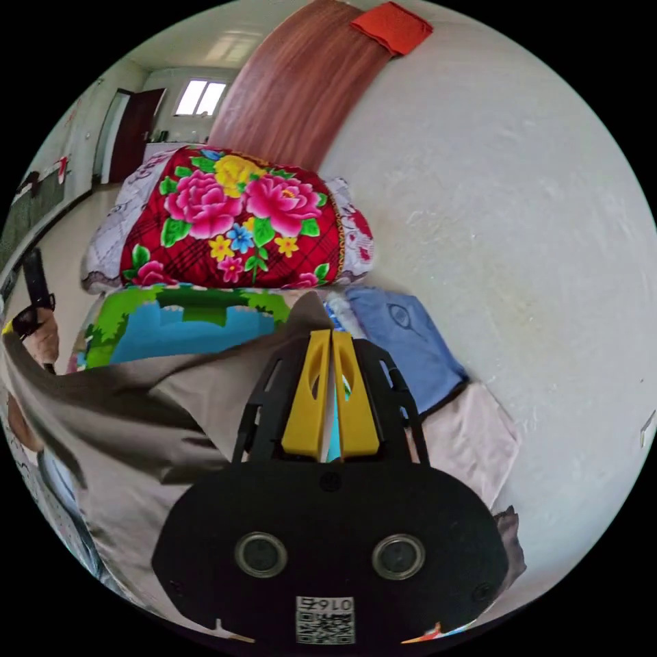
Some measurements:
the spot at <188, 223> camera depth: 0.428 metres
the spot at <231, 300> camera depth: 0.544 metres
the spot at <200, 226> camera depth: 0.452 metres
the spot at <228, 191> camera depth: 0.527 metres
